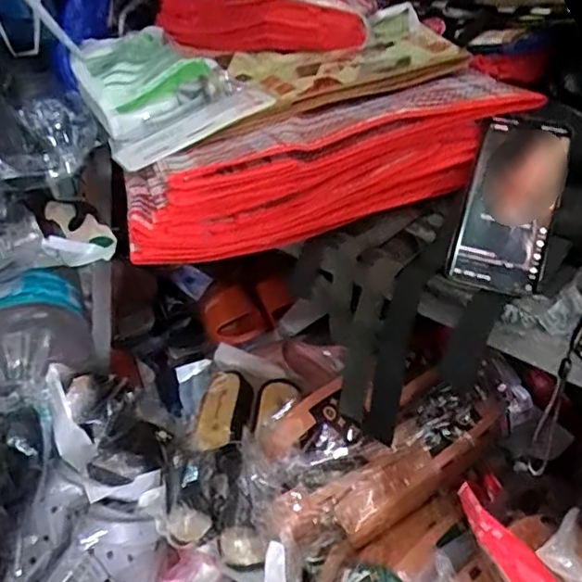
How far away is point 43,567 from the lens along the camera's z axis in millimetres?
641

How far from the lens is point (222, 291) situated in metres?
1.16

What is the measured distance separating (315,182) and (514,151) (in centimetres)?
16.9

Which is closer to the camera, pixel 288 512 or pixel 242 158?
pixel 242 158

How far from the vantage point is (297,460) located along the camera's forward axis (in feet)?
1.98

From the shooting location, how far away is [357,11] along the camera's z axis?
687mm

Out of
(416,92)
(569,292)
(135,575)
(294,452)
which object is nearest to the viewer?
(569,292)

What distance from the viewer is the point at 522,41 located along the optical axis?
0.64 metres

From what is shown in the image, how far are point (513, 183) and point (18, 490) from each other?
1.965ft

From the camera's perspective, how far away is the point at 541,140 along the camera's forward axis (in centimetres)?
49.4

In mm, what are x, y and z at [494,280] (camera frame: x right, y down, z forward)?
(168, -9, 489)

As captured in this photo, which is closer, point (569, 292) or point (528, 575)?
point (569, 292)

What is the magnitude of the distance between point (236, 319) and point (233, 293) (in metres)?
0.06

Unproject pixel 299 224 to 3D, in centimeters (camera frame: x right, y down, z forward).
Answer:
(0.8, -5.9, 52.7)

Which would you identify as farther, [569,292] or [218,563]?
[218,563]

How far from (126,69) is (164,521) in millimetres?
524

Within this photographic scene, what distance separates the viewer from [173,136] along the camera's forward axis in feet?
1.89

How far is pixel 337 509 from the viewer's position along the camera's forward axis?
611 mm

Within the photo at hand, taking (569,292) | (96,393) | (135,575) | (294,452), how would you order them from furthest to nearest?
(96,393), (135,575), (294,452), (569,292)

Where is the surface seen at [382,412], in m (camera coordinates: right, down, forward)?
(0.082, 0.109, 0.530)

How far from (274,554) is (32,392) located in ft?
1.25

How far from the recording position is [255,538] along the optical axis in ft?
2.11

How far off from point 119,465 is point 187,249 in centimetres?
33.7
